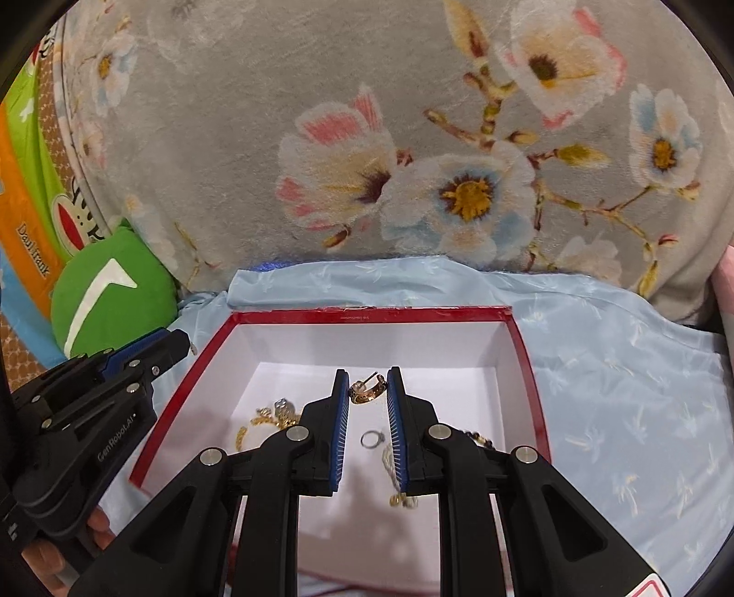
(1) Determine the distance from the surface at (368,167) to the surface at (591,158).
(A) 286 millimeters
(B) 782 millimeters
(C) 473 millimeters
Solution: A
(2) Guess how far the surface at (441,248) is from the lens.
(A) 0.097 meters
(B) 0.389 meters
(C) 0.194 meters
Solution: B
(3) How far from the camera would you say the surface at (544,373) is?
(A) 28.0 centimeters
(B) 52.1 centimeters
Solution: A
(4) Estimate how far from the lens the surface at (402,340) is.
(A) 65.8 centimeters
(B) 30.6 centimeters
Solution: B
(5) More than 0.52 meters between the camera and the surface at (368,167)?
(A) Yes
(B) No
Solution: B
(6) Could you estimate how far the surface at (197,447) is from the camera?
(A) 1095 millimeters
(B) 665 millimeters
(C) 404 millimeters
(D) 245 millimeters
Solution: D
